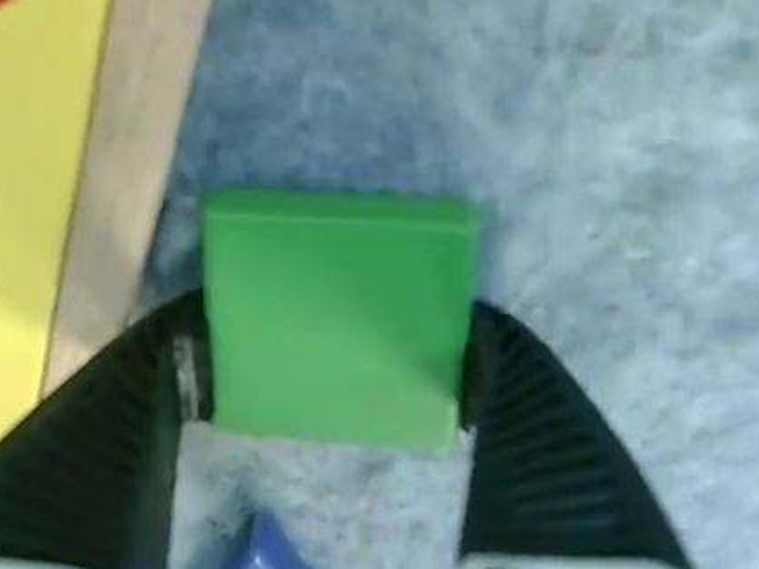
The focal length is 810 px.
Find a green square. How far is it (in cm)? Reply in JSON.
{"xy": [337, 291], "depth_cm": 10.8}
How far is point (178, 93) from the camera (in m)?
0.10
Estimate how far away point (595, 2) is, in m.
0.10
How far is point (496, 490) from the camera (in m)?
0.09
